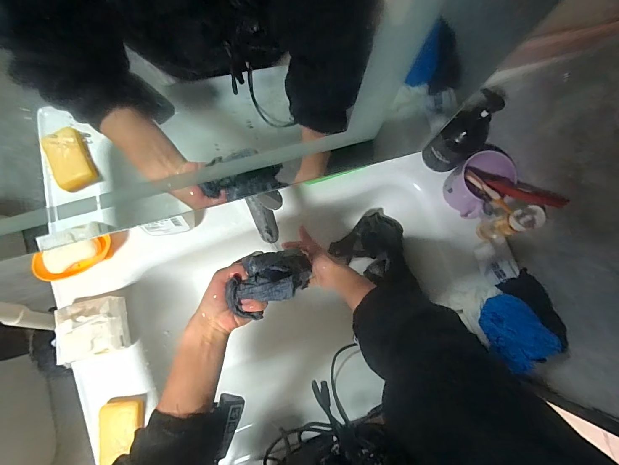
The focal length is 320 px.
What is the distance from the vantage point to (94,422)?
53.5 centimetres

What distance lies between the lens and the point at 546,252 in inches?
20.52

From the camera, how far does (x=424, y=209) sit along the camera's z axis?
0.618 m

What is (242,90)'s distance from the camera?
62.9 cm

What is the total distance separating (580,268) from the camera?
47.0cm

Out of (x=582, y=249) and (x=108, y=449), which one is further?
(x=108, y=449)

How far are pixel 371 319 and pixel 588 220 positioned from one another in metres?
0.325

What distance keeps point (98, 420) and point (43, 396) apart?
1.126 metres

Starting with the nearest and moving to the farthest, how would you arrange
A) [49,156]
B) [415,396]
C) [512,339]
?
[415,396], [512,339], [49,156]

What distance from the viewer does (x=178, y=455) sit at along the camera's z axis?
0.344m

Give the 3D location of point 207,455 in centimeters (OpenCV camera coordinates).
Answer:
(-11.5, 25.1, 36.6)

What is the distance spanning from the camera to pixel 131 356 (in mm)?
569

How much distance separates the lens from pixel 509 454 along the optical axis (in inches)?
13.43

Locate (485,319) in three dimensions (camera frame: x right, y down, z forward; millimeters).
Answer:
(290, 143, 533)

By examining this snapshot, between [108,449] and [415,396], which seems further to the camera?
[108,449]

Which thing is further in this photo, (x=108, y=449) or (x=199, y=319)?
(x=108, y=449)

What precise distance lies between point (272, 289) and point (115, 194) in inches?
16.80

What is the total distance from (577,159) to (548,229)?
11.8cm

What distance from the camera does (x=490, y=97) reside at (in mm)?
434

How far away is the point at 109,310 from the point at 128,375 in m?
0.127

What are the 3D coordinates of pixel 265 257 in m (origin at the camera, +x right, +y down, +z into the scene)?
(-0.058, 0.033, 0.421)

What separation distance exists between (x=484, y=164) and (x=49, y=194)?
77.2cm

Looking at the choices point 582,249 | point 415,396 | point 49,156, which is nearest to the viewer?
point 415,396
